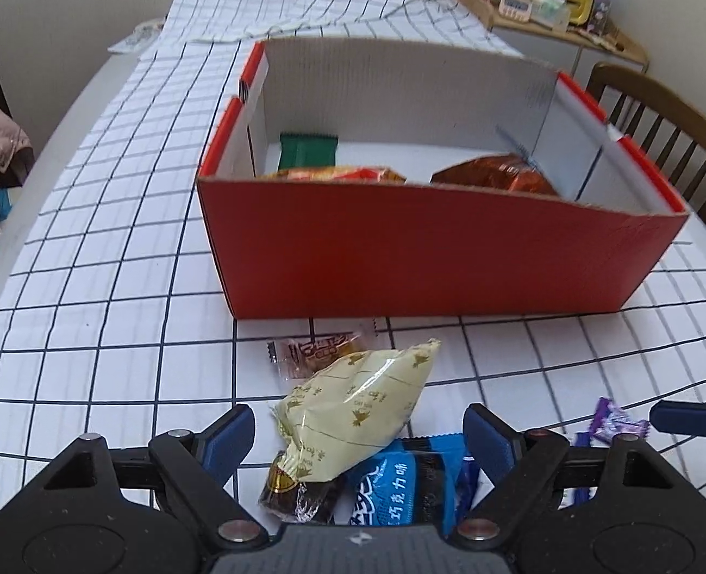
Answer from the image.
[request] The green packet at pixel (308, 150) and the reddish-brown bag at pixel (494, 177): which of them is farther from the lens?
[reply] the green packet
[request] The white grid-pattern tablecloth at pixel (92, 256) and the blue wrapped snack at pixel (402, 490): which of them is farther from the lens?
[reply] the white grid-pattern tablecloth
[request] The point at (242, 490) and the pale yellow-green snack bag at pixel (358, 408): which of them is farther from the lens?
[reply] the point at (242, 490)
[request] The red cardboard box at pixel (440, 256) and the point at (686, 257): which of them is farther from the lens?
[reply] the point at (686, 257)
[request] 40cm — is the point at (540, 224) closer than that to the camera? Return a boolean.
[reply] true
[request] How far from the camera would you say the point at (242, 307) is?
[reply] 9.4in
